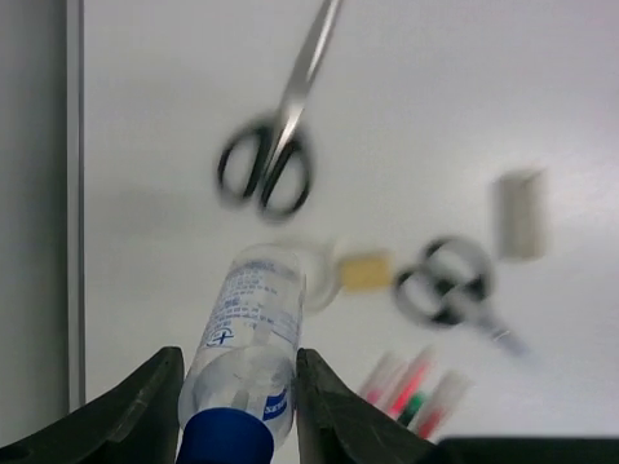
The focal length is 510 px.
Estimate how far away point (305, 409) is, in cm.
10.4
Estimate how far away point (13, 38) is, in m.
0.401
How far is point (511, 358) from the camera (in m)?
0.345
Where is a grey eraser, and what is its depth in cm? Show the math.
Position in the image: (521, 188)
Edges: (520, 171), (524, 259)
Size in the image = √((524 − 520)² + (259 − 171)²) = 88 px
Physical size ≈ 5.5 cm
Distance = focal length × physical size ÷ size in the image = 510 × 5.5 ÷ 88 = 31.9 cm
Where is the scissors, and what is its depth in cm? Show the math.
Position in the image: (458, 295)
Edges: (458, 323), (483, 251)
Size in the image = √((483 − 458)² + (323 − 251)²) = 76 px
Physical size ≈ 5.1 cm
Distance = focal length × physical size ÷ size in the image = 510 × 5.1 ÷ 76 = 34.2 cm
